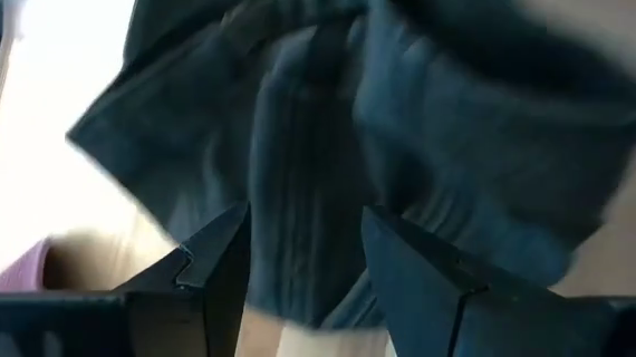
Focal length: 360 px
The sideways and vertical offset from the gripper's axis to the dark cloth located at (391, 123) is 31 mm right and 22 mm up.
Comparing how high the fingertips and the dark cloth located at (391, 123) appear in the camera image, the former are lower.
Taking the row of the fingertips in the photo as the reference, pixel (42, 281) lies below it.
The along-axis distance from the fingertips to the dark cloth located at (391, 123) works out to 36 mm.
